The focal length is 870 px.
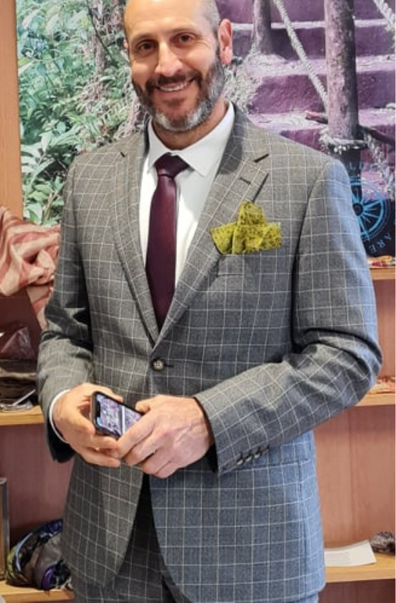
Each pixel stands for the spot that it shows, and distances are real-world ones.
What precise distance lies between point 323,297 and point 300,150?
267mm

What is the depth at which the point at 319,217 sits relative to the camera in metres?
1.41

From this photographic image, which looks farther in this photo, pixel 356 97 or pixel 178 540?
pixel 356 97

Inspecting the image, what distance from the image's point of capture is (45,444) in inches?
91.0

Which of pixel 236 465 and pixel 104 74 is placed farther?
pixel 104 74

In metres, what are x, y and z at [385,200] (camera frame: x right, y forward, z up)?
(0.49, 2.29, 0.26)

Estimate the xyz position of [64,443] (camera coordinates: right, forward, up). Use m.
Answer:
(-0.23, 1.51, -0.25)

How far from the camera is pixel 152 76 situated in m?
1.47

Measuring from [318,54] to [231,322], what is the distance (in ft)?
3.62

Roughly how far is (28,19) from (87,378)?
1.11 metres

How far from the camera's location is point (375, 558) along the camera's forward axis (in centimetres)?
229

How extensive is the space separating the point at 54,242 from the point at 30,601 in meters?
0.89

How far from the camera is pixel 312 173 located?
144 centimetres

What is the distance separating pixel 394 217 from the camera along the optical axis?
7.50ft

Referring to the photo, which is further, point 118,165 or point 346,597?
point 346,597

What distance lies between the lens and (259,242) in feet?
4.60

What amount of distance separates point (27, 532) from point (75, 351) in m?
0.96

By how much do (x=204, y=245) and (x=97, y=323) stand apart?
247mm

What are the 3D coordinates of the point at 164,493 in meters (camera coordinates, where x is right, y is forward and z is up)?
(-0.05, 1.41, -0.31)

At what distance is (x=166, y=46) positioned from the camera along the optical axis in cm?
145

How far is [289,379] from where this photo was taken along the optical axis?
4.50 feet
